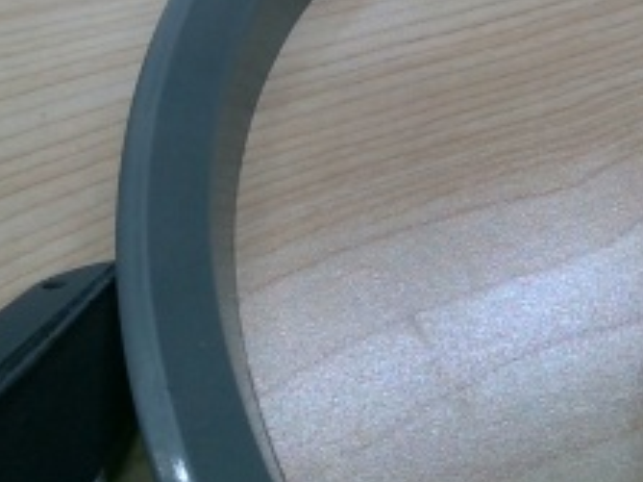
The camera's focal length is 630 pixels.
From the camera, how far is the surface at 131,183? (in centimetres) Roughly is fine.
8 centimetres
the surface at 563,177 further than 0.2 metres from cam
nope
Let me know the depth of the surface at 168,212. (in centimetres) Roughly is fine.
8 centimetres
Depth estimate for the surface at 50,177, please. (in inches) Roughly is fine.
5 inches
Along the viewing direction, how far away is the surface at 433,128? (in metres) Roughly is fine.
0.12 metres
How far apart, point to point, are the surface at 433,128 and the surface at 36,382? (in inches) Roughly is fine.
3 inches
